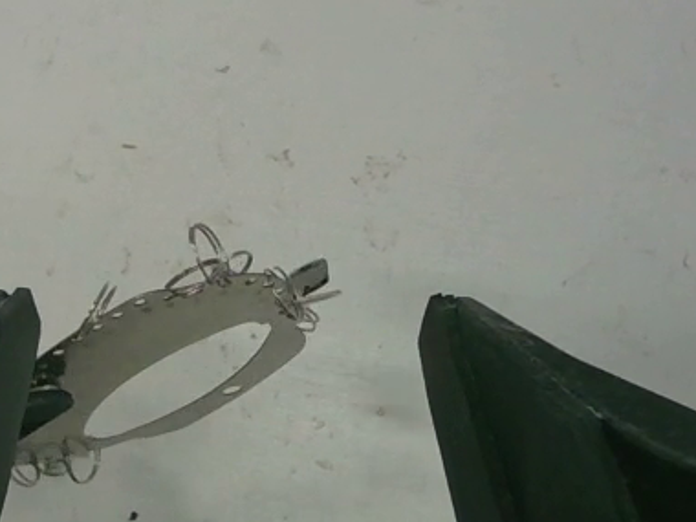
Which sits closer to the camera, pixel (587, 374) or pixel (471, 70), in this frame? Answer: Pixel (587, 374).
Estimate the distance between the camera and pixel (521, 493). Report lengths in cm. Answer: 10.7 cm.
Depth estimate for pixel (297, 473), please. Report lengths in cm. Answer: 47.4 cm.
How far away from the viewer does pixel (297, 189) sit (cm)? Answer: 54.1 cm.
Tell me how far into the scene pixel (191, 138) sits, measured from the camera. Report lengths in cm. Answer: 57.4 cm.
Give me the range from the camera to pixel (92, 83). Report lengths in cm. Answer: 61.3 cm.
How far off is pixel (297, 473) from pixel (92, 83) (cm)? Answer: 34.8 cm.
